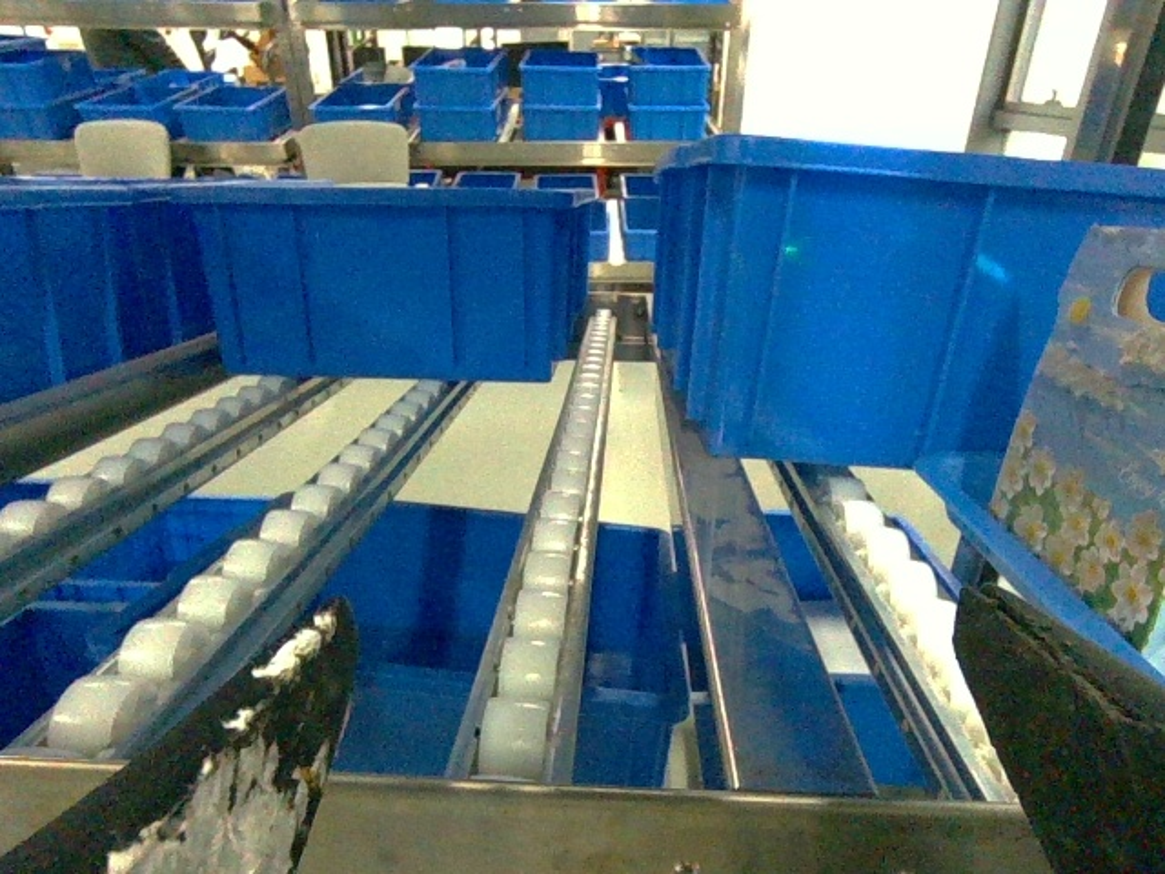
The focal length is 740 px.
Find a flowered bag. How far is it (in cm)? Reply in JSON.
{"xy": [1093, 476], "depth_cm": 28.4}
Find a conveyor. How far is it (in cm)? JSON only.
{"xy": [547, 603], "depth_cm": 32.1}
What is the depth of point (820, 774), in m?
0.230
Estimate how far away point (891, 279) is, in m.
0.380
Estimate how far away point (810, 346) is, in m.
0.394
